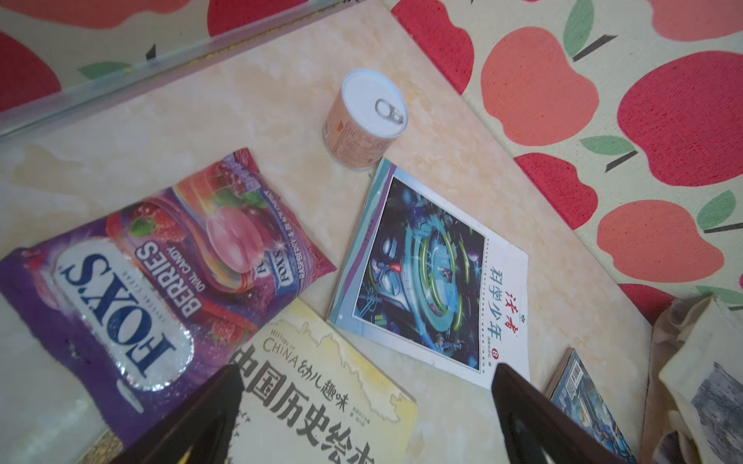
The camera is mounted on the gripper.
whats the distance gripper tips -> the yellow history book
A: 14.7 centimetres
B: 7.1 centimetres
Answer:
A
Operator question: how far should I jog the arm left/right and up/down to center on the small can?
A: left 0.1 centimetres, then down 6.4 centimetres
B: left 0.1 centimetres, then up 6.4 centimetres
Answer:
B
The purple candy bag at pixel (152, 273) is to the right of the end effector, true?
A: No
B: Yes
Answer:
A
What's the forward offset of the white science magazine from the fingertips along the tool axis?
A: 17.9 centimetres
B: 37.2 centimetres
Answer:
A
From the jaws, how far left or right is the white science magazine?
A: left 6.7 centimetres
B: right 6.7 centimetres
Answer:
B
